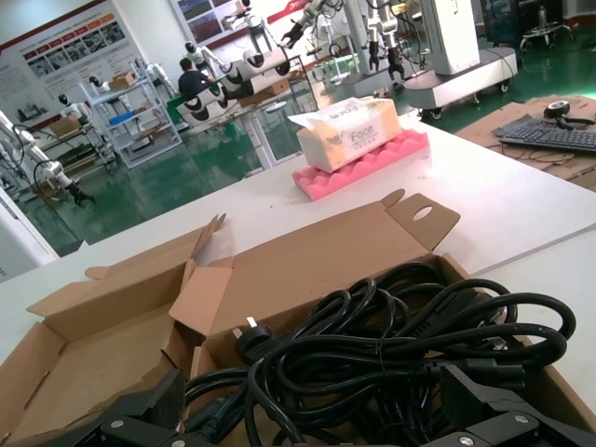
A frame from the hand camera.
Q1. Depth to the spot at pixel (x=358, y=354), please.
A1. About 25 cm

Q2. Is the spot at pixel (x=465, y=200) farther from the camera than the spot at pixel (x=545, y=333)?
A2. Yes

Q3. Find the tissue pack. Give the pixel, then the depth in cm.
A3. (x=346, y=129), 60 cm

